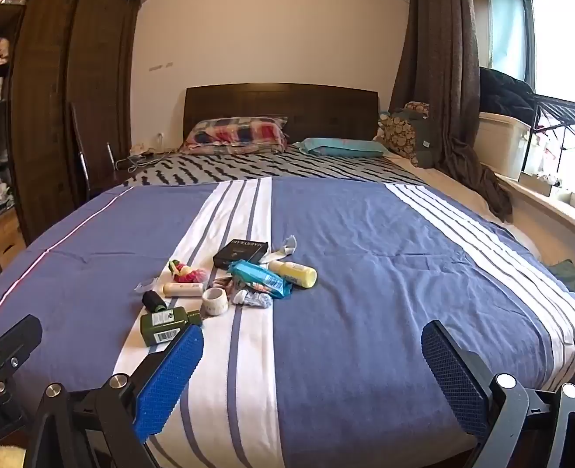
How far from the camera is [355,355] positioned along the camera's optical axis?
0.912 feet

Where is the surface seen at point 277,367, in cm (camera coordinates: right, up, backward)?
(-1.3, -14.4, -26.6)

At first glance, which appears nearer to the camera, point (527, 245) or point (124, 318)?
point (124, 318)

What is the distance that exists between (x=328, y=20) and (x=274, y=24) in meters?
0.411

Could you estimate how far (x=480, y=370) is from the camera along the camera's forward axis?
0.059 meters

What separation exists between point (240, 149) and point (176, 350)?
1.608 metres

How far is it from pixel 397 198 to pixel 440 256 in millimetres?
401

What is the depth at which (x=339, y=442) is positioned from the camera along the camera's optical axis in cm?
21.6

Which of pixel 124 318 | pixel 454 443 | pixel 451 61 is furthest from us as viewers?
pixel 451 61

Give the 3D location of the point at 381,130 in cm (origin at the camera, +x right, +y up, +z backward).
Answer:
(69.1, 79.6, -184.9)

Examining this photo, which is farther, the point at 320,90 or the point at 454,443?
the point at 320,90

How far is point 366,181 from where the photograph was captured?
40.66 inches

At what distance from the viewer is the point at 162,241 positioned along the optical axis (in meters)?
0.545

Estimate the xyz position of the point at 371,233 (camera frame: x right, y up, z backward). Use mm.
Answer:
(192, 3, -602)

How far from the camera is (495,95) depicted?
98.0cm

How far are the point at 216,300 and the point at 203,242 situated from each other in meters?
0.238

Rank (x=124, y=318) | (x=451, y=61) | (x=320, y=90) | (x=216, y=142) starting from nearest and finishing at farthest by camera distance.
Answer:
(x=124, y=318) < (x=451, y=61) < (x=216, y=142) < (x=320, y=90)

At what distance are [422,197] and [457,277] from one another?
1.842 ft

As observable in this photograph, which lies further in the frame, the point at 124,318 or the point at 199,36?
the point at 199,36

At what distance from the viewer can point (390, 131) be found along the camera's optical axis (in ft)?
5.658

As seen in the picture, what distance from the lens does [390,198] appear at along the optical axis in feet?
2.827

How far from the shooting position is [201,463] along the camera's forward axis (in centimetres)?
22.6

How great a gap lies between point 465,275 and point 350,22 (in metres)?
2.093
